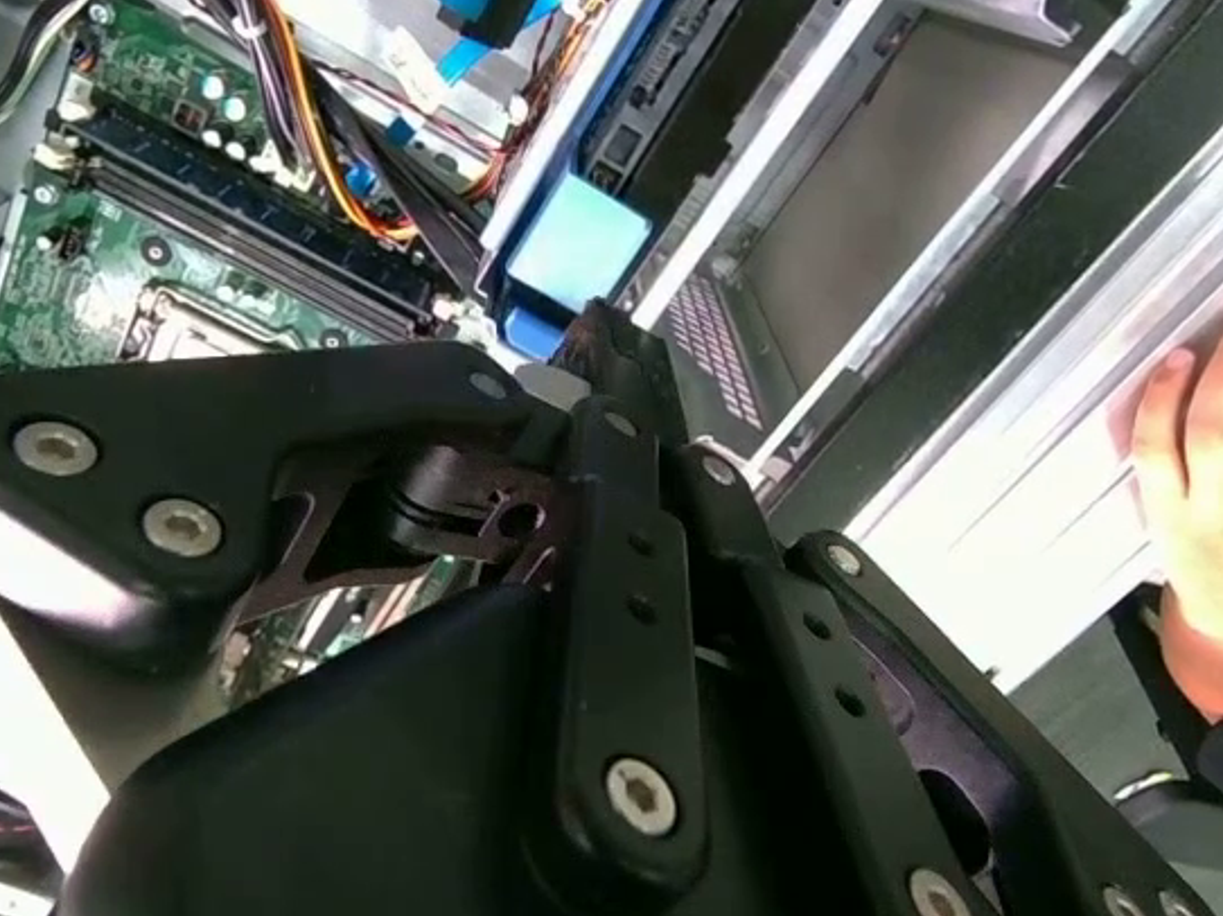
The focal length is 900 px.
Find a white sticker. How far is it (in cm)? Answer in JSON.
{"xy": [411, 66], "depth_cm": 27.1}
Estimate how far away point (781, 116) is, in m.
0.182
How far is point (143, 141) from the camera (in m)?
0.306
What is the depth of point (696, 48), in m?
0.177
